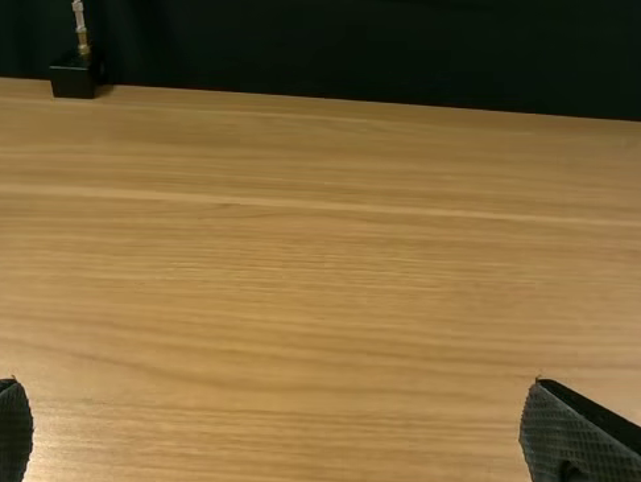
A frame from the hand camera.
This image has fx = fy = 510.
Q1. Estimate the depth separation of the spot at (525, 32) relative to the spot at (94, 303). Give it in centimetres. No need to be exact.
A1. 35

Q2. Report the depth value at the spot at (395, 425). Give it in centimetres. No need to be exact.
A2. 27

Q3. When you look at this photo, can you tell me which of the two, the spot at (414, 173) or the spot at (214, 391), is positioned farther away from the camera that took it?
A3. spot at (414, 173)

Q4. I need the actual distance from the spot at (388, 189) to the spot at (395, 425), not the on-screen one. Give it in centimetres. No need to be exact.
A4. 23

Q5. How far away does the spot at (388, 189) sit from the point where this was shot in centimetres? No need to be exact.
A5. 45

Q6. the depth at the spot at (575, 165) in centimetres? No need to be exact.
A6. 53

